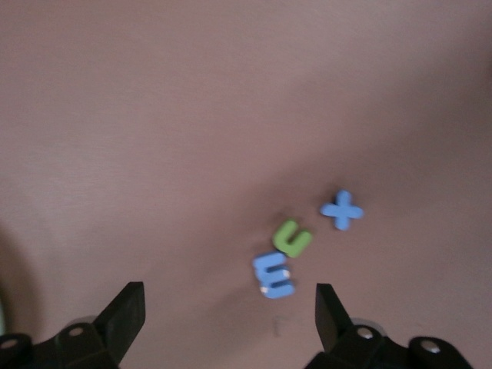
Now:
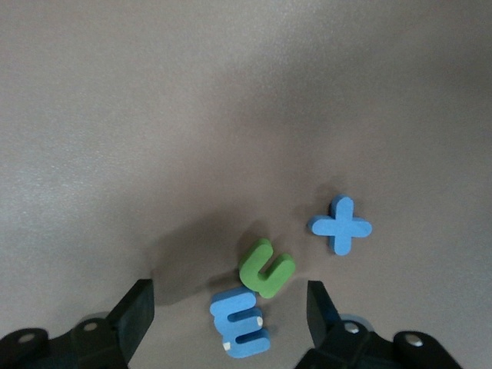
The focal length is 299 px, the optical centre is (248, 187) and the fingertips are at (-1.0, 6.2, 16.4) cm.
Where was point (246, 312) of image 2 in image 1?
[277, 267]
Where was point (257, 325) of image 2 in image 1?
[286, 276]
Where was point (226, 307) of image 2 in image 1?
[263, 262]
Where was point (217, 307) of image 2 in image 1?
[257, 261]
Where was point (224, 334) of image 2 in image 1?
[262, 281]
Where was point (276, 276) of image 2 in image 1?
[298, 243]
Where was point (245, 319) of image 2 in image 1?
[277, 271]
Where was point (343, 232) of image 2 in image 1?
[343, 214]
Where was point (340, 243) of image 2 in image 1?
[341, 221]
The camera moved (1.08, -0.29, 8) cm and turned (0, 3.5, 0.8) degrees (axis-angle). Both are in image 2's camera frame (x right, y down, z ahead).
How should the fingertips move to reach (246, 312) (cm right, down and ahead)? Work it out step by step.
Match in image 1: (277, 267)
Lens distortion: small
Corrected for the turn = (277, 267) rotated by (0, -3.5, -0.8) degrees = (260, 266)
Parallax in y = 266 - 312 = -46 px
Pixels from centre = 266 - 187 = 79 px
Depth = (focal length · move down - pixels from centre · move ahead) / parallax = (299 · (-0.29) - 79 · 8) / (-46) = (-86.71 - 632) / (-46) = -718.71 / (-46) = 15.6 cm
Right of the camera = (x - centre x) · depth / focal length = (246 - 248) · 15.6 / 299 = -0.1 cm
Down from the camera = (y - centre y) · depth / focal length = (312 - 187) · 15.6 / 299 = 6.5 cm
From the fingertips = (right, down, depth) - fingertips = (-0.1, 6.5, 15.6) - (-1.0, 6.2, 16.4) = (0.9, 0.3, -0.8) cm
Would the fingertips close on that exact spot? yes
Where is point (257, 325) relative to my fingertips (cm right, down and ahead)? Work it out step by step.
Match in image 1: (286, 276)
Lens distortion: small
Corrected for the turn = (286, 276) rotated by (0, -3.5, -0.8) degrees = (269, 275)
Parallax in y = 275 - 325 = -50 px
Pixels from centre = 275 - 187 = 88 px
Depth = (focal length · move down - pixels from centre · move ahead) / parallax = (299 · (-0.29) - 88 · 8) / (-50) = (-86.71 - 704) / (-50) = -790.71 / (-50) = 15.8 cm
Right of the camera = (x - centre x) · depth / focal length = (257 - 248) · 15.8 / 299 = 0.5 cm
Down from the camera = (y - centre y) · depth / focal length = (325 - 187) · 15.8 / 299 = 7.3 cm
From the fingertips = (right, down, depth) - fingertips = (0.5, 7.3, 15.8) - (-1.0, 6.2, 16.4) = (1.5, 1.1, -0.6) cm
Would the fingertips close on that exact spot? maybe
